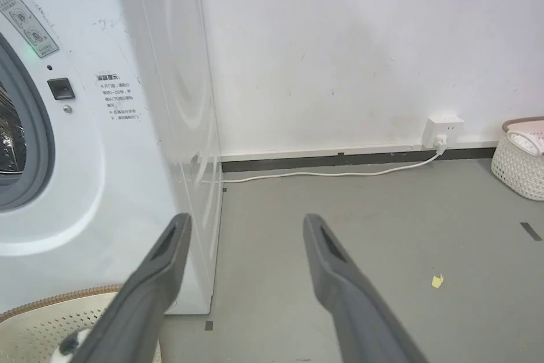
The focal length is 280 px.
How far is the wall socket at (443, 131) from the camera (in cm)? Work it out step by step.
Physical span ≈ 11.7 cm
Edges: (423, 132), (463, 131)
Span in the image = sqrt((463 - 423)^2 + (132 - 131)^2) = 40 px
Distance = focal length * physical span / span in the image = 280 * 11.7 / 40 = 81.9 cm
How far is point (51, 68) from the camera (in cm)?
28.6
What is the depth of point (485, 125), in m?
0.857
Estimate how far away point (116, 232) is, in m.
0.413
